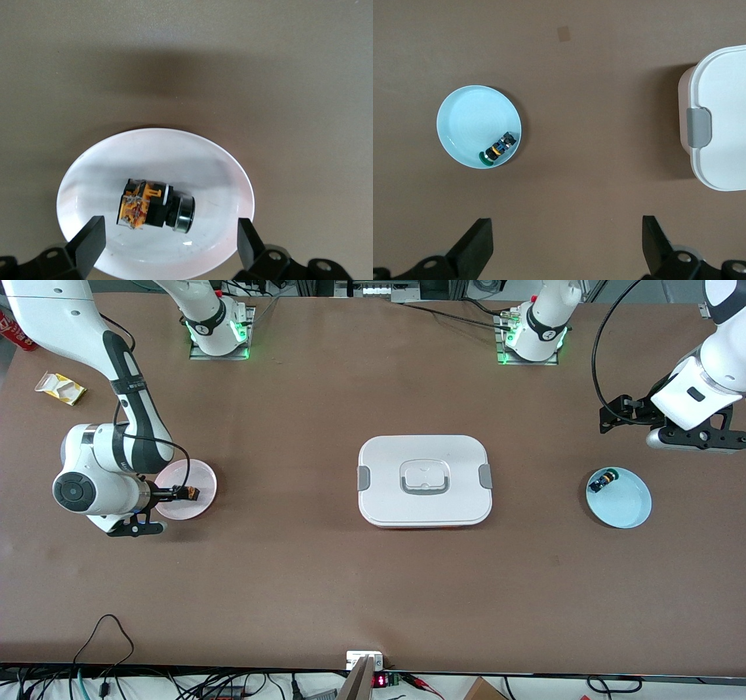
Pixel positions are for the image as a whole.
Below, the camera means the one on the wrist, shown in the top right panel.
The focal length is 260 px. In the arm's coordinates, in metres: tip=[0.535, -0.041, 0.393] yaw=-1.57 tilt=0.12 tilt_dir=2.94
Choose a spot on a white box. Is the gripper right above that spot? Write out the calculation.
White box: at (739, 123)
Where the gripper would land: (584, 116)
Error right in the image ≈ 0.255 m
Error up in the image ≈ 0.009 m, ignoring height (the point only appears below the landing spot because of the viewpoint)
Image right, in the arm's axes = (cos(yaw), sin(yaw)) = (cos(-1.57), sin(-1.57)) = (0.001, -1.000)
Image up, in the arm's axes = (-sin(yaw), cos(yaw)) = (1.000, 0.001)
Move = error right · image right + error up · image up = 0.255 · (0.001, -1.000) + 0.009 · (1.000, 0.001) = (0.009, -0.255) m
Target = tip + move = (0.535, -0.041) + (0.009, -0.255) = (0.544, -0.296) m
Distance to move = √(0.009² + (-0.255)²) = 0.255 m
Lined up (within 0.02 m)? 0.255 ≥ 0.02, so no
